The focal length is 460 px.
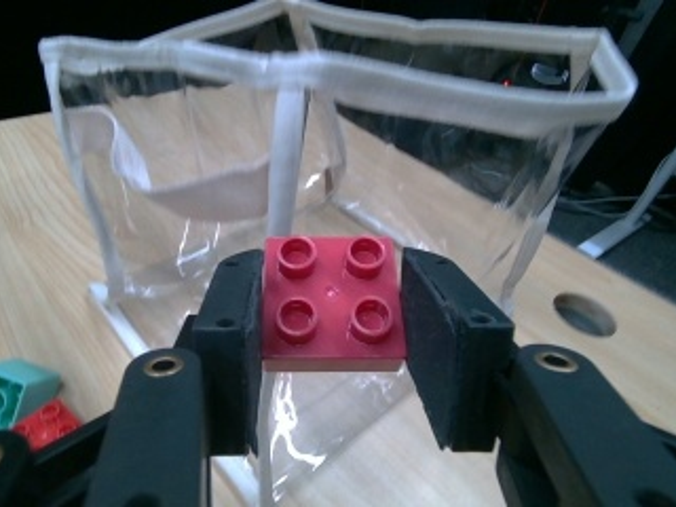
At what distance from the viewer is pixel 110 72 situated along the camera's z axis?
23.4 centimetres

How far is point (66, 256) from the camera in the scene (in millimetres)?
339

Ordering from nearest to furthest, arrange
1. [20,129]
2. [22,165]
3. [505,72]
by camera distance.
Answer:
1. [505,72]
2. [22,165]
3. [20,129]

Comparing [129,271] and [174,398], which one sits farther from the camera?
[129,271]

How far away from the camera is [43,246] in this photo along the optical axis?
34.3cm

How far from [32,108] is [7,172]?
109.4 cm

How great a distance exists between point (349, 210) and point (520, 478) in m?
0.389

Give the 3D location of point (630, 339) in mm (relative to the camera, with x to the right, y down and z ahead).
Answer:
(228, 67, 380)

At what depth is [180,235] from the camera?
14.82 inches

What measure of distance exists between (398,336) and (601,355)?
32.4cm

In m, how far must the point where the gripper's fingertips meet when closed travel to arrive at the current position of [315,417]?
0.188

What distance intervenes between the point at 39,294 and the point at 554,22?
203.5 centimetres

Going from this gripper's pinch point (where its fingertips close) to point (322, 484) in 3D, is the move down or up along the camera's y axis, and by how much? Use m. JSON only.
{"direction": "down", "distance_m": 0.118}

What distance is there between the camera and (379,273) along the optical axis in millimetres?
111

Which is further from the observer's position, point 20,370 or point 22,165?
point 22,165

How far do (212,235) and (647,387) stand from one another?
1.132 ft

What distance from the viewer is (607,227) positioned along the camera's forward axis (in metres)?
1.752

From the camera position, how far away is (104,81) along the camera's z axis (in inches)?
9.27

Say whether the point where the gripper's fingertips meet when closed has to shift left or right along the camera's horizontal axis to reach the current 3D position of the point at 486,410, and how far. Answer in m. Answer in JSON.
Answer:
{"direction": "right", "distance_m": 0.025}

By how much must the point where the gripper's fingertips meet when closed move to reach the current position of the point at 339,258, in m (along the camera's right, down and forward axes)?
(0.002, -0.005, 0.002)

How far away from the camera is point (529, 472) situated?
0.067 m

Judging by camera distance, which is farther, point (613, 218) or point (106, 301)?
point (613, 218)

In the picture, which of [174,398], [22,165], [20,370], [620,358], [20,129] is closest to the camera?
[174,398]

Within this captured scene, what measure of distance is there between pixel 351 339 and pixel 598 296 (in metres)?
0.389

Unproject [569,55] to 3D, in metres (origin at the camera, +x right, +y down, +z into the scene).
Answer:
(0.127, -0.110, 0.266)

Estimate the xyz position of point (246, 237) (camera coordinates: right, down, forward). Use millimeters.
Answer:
(-79, -14, 390)

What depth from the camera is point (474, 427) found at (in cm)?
7.6
